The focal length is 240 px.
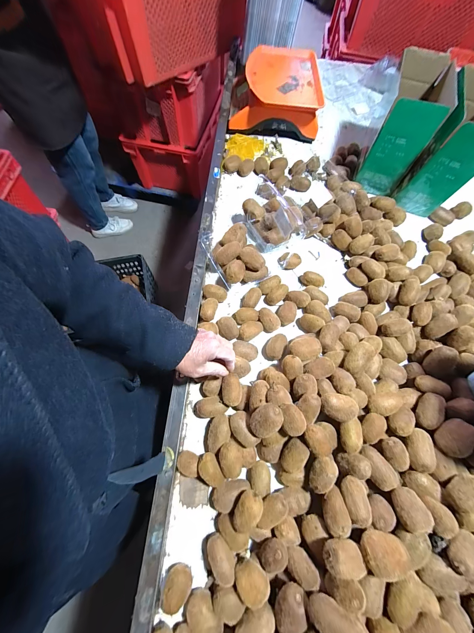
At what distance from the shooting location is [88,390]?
225mm

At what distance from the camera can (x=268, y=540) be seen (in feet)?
1.300

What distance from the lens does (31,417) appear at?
0.515 feet

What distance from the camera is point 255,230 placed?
2.033ft

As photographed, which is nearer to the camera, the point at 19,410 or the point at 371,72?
the point at 19,410

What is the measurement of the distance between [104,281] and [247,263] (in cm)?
31.3

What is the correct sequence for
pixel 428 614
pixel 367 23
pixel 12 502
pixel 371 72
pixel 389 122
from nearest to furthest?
pixel 12 502
pixel 428 614
pixel 389 122
pixel 371 72
pixel 367 23

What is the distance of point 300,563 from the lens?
14.52 inches

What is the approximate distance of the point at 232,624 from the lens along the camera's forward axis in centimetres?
37.1

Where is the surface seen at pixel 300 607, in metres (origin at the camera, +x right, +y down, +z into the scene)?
(0.087, 0.395, 0.333)

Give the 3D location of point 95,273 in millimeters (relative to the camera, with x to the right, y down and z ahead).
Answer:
(-204, -63, 353)

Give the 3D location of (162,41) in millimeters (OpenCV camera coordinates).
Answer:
(-263, -968, 863)

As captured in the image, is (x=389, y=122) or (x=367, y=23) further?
(x=367, y=23)

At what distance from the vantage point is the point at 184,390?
484 mm

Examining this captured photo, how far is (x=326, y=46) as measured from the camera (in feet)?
5.660

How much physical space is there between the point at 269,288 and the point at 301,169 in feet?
1.416

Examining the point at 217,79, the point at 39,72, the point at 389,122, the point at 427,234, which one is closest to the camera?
the point at 389,122

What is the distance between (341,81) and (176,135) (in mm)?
785

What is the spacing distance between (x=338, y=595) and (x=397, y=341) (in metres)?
0.440

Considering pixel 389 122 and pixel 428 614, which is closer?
pixel 428 614

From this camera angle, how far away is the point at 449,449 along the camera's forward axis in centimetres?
42.8

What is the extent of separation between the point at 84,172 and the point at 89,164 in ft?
0.159

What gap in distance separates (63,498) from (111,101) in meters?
1.900
